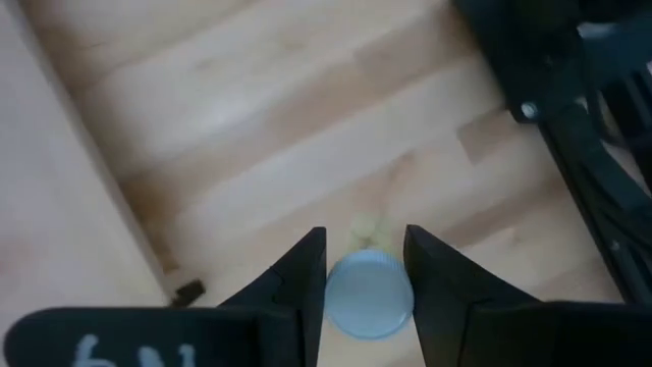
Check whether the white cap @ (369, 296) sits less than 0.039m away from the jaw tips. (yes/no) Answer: yes
